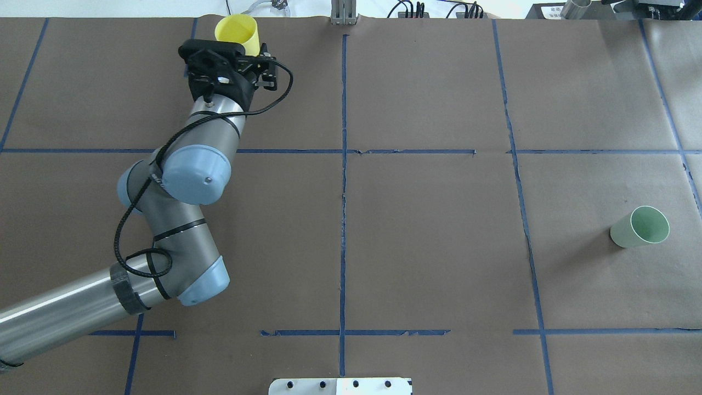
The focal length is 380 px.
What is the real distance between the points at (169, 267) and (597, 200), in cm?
87.0
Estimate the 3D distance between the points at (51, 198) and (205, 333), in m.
0.475
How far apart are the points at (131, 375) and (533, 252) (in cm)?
83.7
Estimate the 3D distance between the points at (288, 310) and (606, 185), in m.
0.755
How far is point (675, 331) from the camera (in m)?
0.764
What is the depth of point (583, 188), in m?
0.866
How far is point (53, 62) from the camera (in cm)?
97.9
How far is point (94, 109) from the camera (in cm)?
93.2
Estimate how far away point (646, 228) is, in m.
0.798
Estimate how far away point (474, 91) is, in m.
0.961
